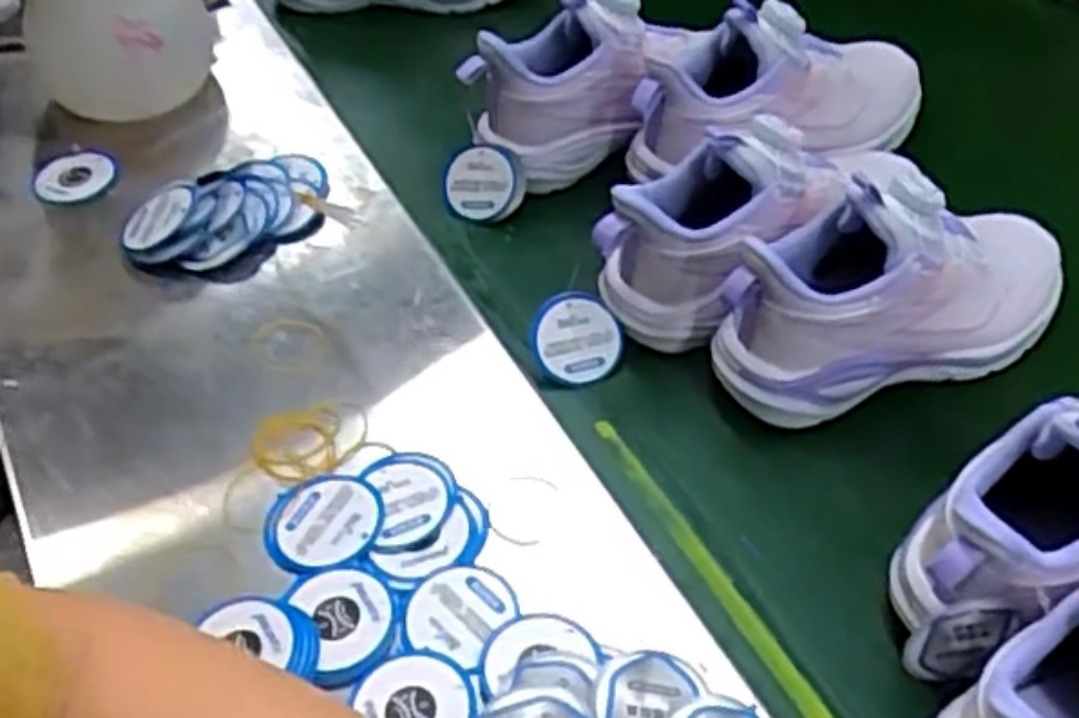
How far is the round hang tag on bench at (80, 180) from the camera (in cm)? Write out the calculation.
Edges: (33, 189), (117, 165)
Physical size across the view ≈ 5.2 cm
Size in the image = √((117 - 33)² + (189 - 165)²) = 87 px
Focal length ≈ 1120 px
Depth = focal length · physical size / size in the image = 1120 · 5.2 / 87 = 66.9 cm
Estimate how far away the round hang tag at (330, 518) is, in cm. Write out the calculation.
Edges: (264, 524), (382, 524)
Physical size across the view ≈ 5.1 cm
Size in the image = 382 - 264 = 118 px
Depth = focal length · physical size / size in the image = 1120 · 5.1 / 118 = 48.4 cm
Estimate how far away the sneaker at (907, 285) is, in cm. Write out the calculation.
Edges: (709, 347), (1059, 245)
Physical size across the view ≈ 18.5 cm
Size in the image = √((1059 - 709)² + (347 - 245)²) = 365 px
Depth = focal length · physical size / size in the image = 1120 · 18.5 / 365 = 56.8 cm
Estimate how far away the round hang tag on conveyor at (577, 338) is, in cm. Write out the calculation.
Edges: (575, 291), (575, 386)
Physical size across the view ≈ 5.0 cm
Size in the image = 386 - 291 = 95 px
Depth = focal length · physical size / size in the image = 1120 · 5.0 / 95 = 58.9 cm
